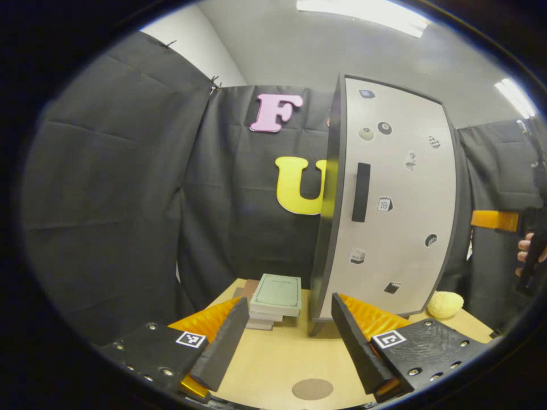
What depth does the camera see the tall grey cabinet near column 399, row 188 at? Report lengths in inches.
About 13.7 inches
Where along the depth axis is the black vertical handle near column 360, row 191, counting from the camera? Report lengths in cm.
About 35.7 centimeters
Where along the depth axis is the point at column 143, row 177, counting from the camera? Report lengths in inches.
About 26.8 inches
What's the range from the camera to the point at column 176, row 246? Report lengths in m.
About 0.871 meters
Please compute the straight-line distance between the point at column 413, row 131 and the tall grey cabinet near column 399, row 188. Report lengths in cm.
About 19.6 centimeters
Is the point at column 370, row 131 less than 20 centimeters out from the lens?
Nope
